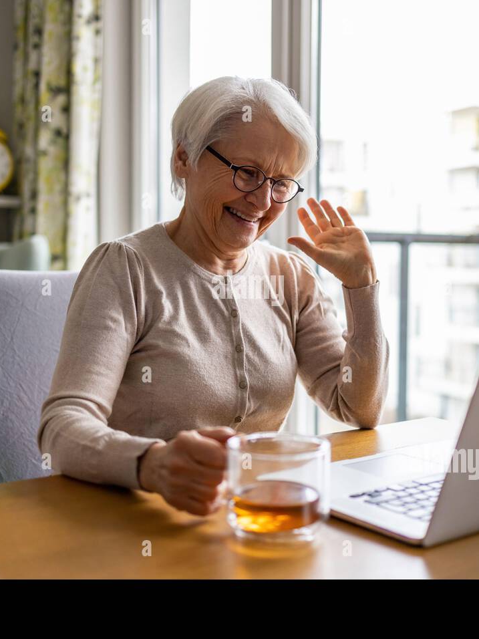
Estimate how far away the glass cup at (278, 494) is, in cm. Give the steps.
Opposite edges: (277, 433), (277, 542)
Physical span ≈ 10.8 cm
Apparent span = 542 − 433 = 109 px
Focal length ≈ 760 px
Distance from the camera = focal length × physical span ÷ apparent span = 760 × 10.8 ÷ 109 = 75.3 cm
